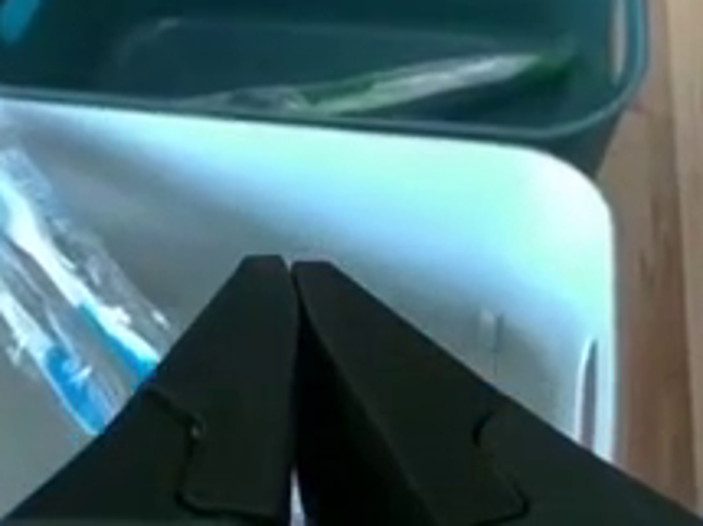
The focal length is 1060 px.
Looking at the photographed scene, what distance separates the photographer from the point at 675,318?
1.094 feet

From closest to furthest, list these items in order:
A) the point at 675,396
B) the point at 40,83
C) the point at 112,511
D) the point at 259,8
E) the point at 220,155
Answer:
the point at 112,511, the point at 220,155, the point at 675,396, the point at 40,83, the point at 259,8

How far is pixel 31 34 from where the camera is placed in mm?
362

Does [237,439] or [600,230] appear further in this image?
[600,230]

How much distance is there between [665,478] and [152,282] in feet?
0.504

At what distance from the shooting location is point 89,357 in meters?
0.263

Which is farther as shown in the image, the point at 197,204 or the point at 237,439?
the point at 197,204

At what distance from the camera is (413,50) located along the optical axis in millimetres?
409

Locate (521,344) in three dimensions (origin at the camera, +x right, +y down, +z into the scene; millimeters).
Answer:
(46, 22, 309)

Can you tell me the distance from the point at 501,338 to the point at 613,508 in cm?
24.9

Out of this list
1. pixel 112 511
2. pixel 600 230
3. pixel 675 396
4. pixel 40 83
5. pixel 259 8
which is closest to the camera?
pixel 112 511

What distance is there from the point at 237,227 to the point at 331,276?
0.202m

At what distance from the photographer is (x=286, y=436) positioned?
72 millimetres

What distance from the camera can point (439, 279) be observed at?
30.5 cm

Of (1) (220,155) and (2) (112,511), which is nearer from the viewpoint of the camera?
(2) (112,511)

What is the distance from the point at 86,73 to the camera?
0.399 m

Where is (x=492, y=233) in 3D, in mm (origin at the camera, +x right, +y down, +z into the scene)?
(35, -8, 285)

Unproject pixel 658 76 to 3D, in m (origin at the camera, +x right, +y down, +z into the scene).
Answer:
(0.111, -0.069, 0.403)

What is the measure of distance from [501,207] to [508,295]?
0.033m

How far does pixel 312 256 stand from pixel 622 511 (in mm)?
245

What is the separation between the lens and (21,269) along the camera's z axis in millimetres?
266

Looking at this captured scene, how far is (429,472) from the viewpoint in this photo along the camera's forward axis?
68 mm

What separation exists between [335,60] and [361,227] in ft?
0.437
